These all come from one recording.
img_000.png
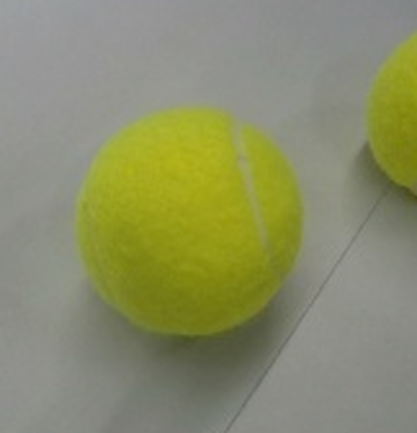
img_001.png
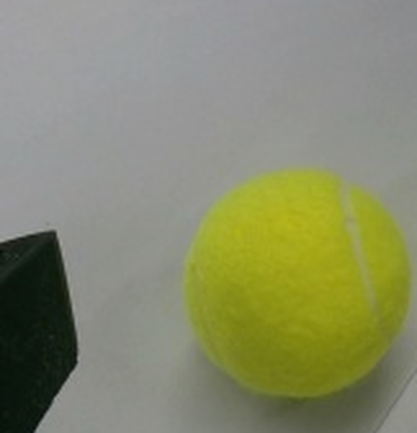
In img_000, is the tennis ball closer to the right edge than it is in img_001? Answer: no
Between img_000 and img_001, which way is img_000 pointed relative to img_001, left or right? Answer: right
